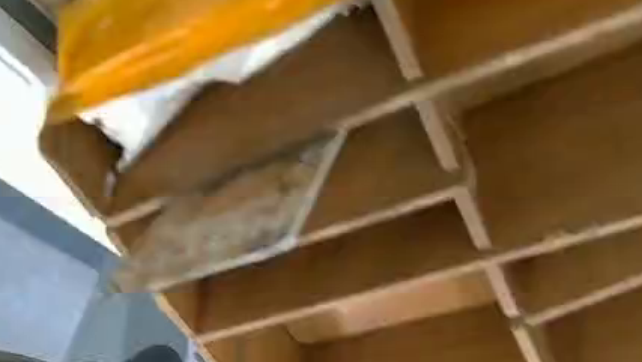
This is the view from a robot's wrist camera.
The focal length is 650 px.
Would you say point (275, 83) lies more than 9.2 cm from where the camera is? Answer in JSON. Answer: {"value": true}
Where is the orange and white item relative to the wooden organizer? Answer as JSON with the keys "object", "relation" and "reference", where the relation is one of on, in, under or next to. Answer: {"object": "orange and white item", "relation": "in", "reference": "wooden organizer"}
Is the camera more than 10 cm away from the spot seen at (504, 185)? Answer in JSON. Answer: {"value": true}
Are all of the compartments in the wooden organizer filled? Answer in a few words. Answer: No, most look empty.
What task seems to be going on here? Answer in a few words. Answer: Sorting items into a wooden organizer
